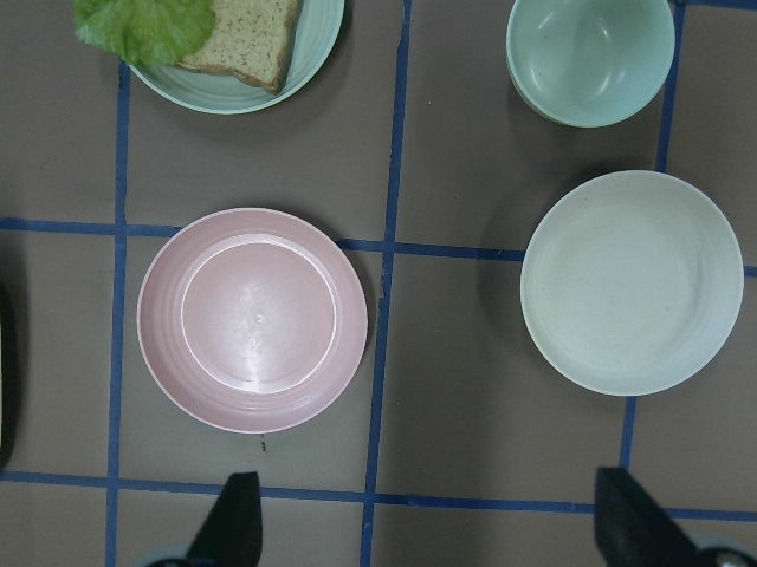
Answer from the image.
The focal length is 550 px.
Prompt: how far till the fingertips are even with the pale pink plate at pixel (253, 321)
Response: 13.7 in

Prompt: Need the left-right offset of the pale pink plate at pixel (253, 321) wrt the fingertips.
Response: 5.3 in to the left

